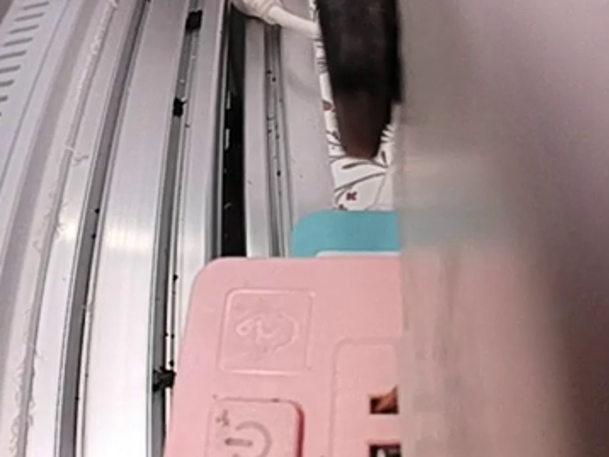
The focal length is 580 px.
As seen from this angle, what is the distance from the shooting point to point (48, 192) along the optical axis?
8.30 inches

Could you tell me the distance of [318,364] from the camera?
0.08 m

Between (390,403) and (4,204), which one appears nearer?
(390,403)

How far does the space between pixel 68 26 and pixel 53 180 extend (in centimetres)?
10.7

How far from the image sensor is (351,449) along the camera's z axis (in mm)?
73

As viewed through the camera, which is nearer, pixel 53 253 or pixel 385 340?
pixel 385 340

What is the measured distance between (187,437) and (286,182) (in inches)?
5.70

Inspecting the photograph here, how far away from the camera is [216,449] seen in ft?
0.24

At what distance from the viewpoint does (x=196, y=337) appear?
0.275 feet

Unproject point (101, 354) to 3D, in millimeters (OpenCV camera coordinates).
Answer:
(-65, 40, 174)

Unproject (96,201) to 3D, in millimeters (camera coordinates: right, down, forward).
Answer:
(-78, -10, 209)

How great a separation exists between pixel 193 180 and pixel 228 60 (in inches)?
2.84

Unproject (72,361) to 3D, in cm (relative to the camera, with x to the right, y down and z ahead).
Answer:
(-7.5, 4.2, 17.3)

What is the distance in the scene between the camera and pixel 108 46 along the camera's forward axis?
261 millimetres

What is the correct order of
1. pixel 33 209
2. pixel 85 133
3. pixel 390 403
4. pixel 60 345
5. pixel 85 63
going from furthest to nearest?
pixel 85 63, pixel 85 133, pixel 33 209, pixel 60 345, pixel 390 403

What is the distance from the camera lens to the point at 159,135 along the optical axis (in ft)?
0.75

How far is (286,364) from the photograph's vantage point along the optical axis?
81mm

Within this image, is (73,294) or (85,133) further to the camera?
(85,133)

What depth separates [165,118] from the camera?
233mm

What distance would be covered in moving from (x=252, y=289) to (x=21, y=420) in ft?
0.39

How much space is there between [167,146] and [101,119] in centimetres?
3.6

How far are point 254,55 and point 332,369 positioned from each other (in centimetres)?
20.4

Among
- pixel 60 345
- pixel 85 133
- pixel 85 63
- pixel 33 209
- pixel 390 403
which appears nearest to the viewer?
pixel 390 403
